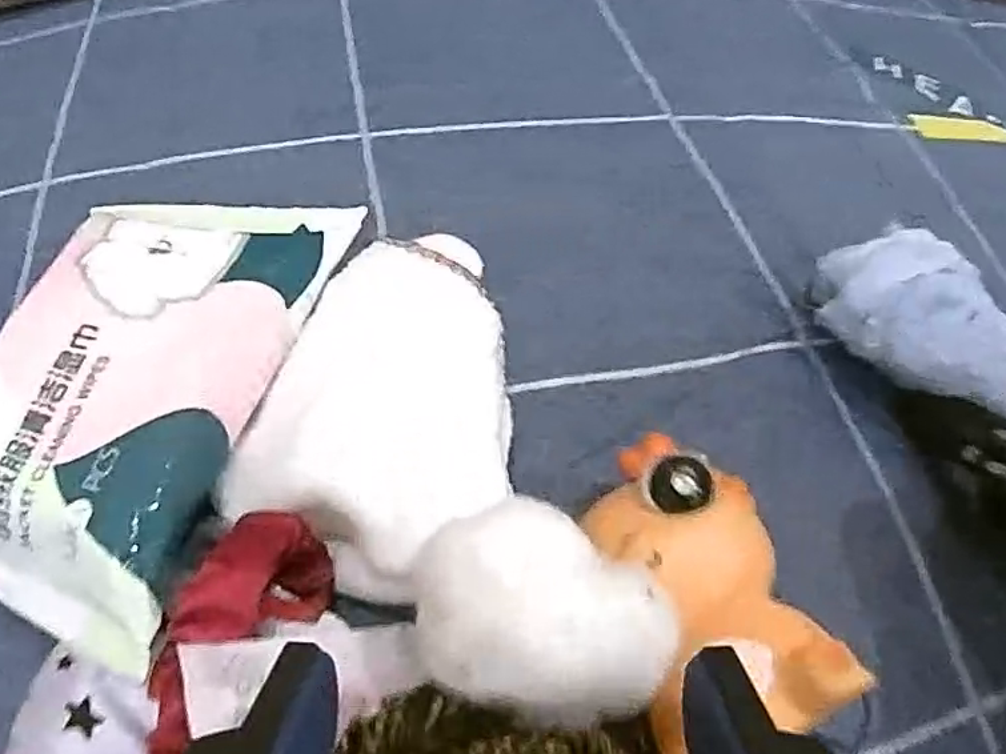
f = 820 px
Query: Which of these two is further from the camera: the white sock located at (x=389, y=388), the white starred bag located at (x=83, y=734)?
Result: the white sock
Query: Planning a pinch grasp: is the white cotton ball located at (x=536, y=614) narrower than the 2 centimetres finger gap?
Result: nope
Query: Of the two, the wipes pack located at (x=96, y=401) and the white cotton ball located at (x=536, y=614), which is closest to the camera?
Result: the white cotton ball
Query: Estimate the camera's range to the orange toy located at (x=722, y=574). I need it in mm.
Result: 160 millimetres
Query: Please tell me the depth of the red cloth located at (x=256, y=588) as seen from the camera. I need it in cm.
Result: 15.7 centimetres
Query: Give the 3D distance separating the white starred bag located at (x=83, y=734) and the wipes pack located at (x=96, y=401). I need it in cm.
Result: 7.3 centimetres
